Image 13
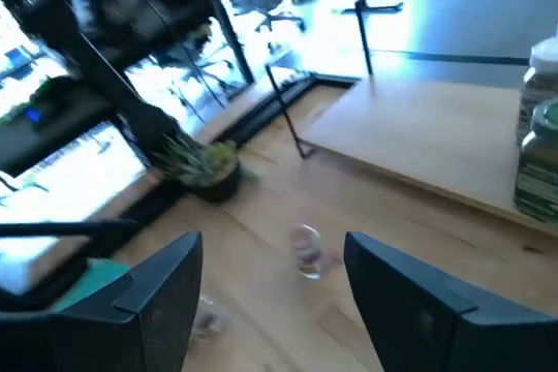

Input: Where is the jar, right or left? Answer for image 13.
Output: right
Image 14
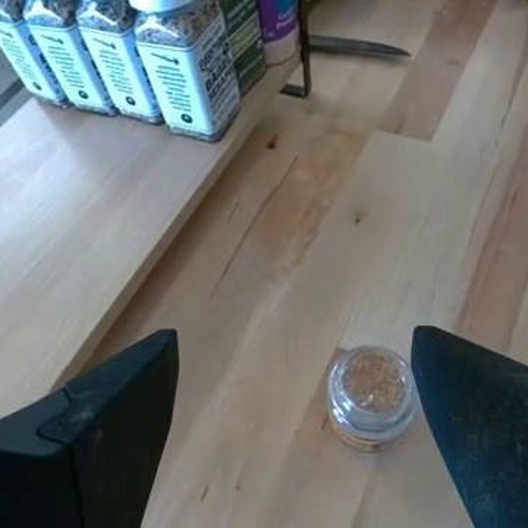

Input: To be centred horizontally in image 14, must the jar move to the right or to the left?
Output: right
